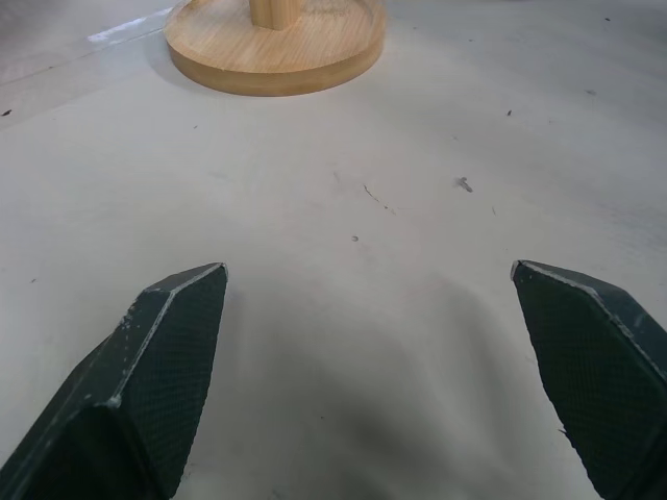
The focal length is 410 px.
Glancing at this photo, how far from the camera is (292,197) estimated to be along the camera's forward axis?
0.155m

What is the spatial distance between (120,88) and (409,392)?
0.204m

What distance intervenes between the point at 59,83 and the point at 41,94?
0.011 meters

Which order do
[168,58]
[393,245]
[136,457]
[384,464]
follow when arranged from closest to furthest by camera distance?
[136,457]
[384,464]
[393,245]
[168,58]

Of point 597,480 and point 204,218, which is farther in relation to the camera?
point 204,218

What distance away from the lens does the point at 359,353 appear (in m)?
0.115

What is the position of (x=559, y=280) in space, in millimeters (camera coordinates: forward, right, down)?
(83, 46, 6)

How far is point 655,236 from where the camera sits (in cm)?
13.9

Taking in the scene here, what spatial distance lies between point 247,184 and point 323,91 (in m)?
0.075

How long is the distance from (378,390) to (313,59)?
0.524ft

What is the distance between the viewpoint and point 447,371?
112 millimetres

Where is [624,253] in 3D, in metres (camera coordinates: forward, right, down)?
(0.135, 0.097, 0.001)

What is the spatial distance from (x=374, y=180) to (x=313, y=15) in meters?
0.127

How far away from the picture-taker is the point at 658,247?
0.447 ft

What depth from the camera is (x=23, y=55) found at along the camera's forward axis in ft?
0.752

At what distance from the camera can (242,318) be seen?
4.79 inches

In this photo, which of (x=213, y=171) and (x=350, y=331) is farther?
(x=213, y=171)

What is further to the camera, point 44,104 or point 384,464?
point 44,104

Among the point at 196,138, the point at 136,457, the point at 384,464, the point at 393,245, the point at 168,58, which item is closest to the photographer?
the point at 136,457

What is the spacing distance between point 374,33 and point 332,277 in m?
0.151

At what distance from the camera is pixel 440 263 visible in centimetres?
13.4

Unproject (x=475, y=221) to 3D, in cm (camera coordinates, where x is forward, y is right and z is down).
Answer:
(14.4, 5.0, -1.1)

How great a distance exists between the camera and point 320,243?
0.140m
